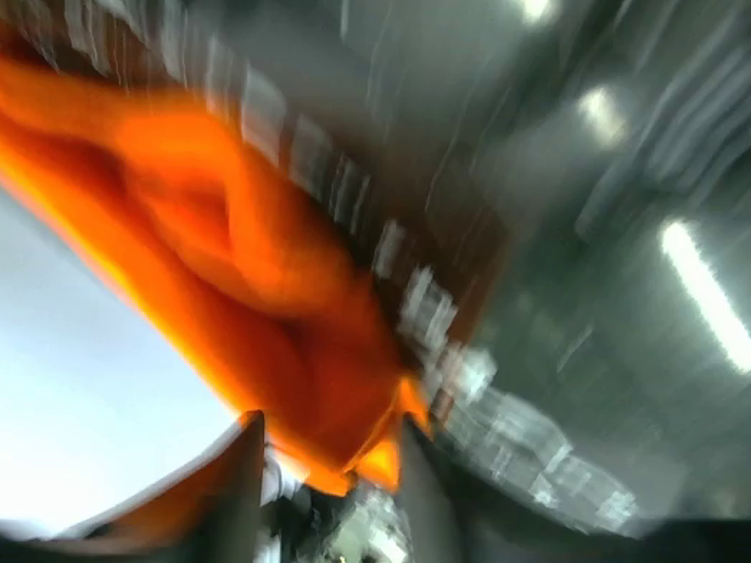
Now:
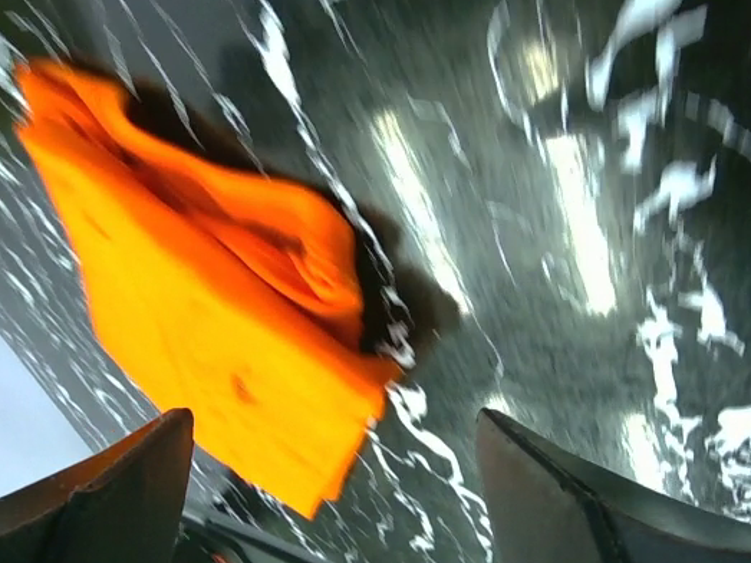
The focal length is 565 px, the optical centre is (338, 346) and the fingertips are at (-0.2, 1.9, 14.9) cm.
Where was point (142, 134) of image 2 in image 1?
[14, 77]
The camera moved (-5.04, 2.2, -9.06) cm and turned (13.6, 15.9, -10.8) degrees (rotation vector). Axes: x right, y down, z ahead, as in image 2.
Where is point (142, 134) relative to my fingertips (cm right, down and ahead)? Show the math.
Same point in image 1: (14, 77)
Lens distortion: small
Corrected for the turn = (14, 77) rotated by (-13.6, -15.9, 10.8) degrees = (-133, 115)
Disparity in x = -133 - 142 = -275 px
Pixels from centre = -133 - 338 = -471 px
Depth = (focal length × move right - pixels from centre × move ahead) / disparity = (565 × (-5.04) - (-471) × (-9.06)) / (-275) = (-2847.6 - 4267.26) / (-275) = -7114.86 / (-275) = 25.9 cm
Right of the camera = (x - centre x) × depth / focal length = (142 - 338) × 25.9 / 565 = -9.0 cm
Down from the camera = (y - centre y) × depth / focal length = (134 - 346) × 25.9 / 565 = -9.7 cm
Offset = (right, down, depth) - fingertips = (-9.0, -9.7, 25.9) - (-0.2, 1.9, 14.9) = (-8.8, -11.6, 11.0) cm
Would the fingertips close on that exact spot? no
